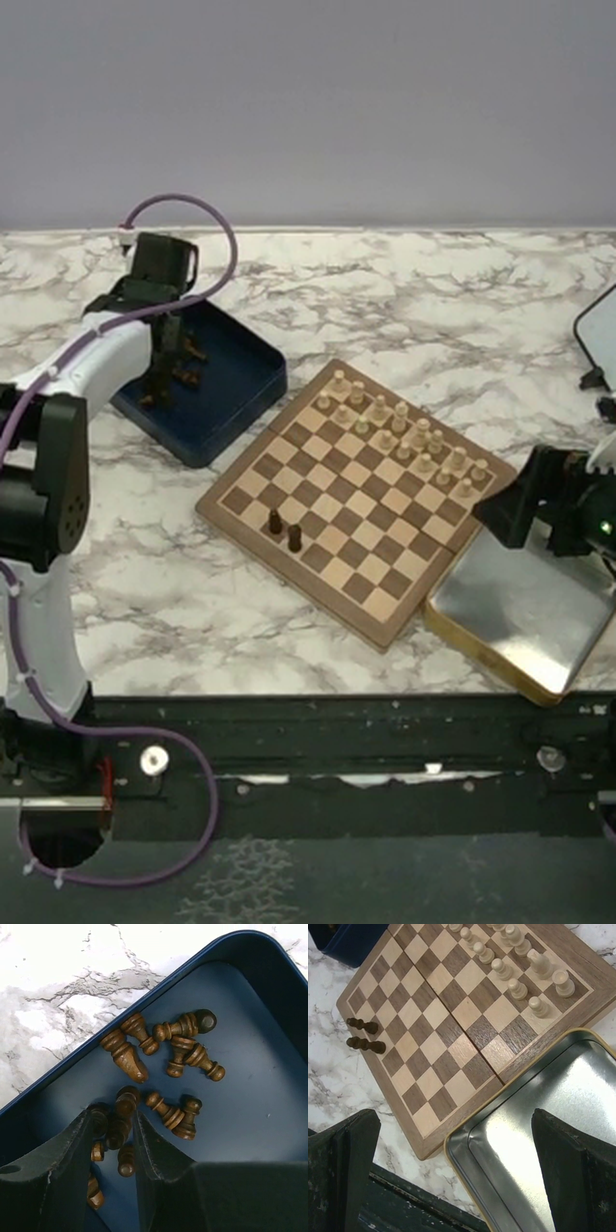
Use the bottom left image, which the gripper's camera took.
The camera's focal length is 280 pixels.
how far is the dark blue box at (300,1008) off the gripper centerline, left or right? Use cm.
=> About 9.7 centimetres right.
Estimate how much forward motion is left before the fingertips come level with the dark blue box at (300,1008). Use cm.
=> Close to 3.7 centimetres.
